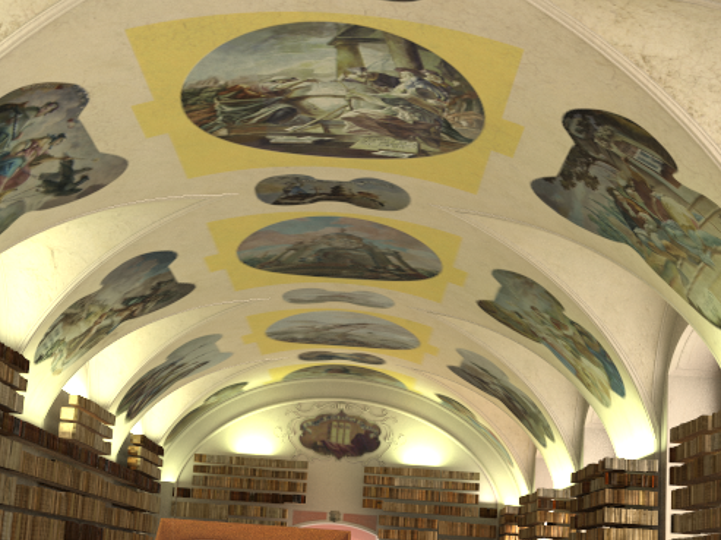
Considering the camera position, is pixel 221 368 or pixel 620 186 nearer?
pixel 620 186

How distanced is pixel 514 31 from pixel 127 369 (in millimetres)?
17780

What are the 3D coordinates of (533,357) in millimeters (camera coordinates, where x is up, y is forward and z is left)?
(-1926, 28516, -3769)

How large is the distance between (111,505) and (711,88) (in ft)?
76.6

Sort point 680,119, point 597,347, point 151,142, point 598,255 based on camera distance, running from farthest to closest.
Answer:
1. point 597,347
2. point 598,255
3. point 151,142
4. point 680,119

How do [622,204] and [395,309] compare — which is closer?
[622,204]

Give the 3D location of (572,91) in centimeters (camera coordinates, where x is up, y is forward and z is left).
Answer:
(193, 1427, -230)

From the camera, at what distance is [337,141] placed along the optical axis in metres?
17.9

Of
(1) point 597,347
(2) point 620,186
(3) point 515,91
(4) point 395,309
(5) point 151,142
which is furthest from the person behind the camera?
(4) point 395,309

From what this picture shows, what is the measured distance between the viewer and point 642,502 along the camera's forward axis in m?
21.0

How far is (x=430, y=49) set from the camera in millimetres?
14418

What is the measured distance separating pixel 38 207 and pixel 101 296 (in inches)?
212

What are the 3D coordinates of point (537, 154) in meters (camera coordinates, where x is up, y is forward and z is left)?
(1.45, 16.48, -2.22)

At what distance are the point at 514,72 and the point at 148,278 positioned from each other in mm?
10815

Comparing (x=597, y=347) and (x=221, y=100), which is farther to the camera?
(x=597, y=347)

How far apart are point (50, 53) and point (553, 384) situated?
17.6m

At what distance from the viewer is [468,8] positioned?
1322 centimetres

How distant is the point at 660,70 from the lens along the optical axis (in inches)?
515

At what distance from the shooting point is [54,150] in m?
16.2

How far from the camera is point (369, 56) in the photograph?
48.9ft

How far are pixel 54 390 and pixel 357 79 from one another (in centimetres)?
1177

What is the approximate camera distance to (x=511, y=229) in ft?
66.4

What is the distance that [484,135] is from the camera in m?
16.5
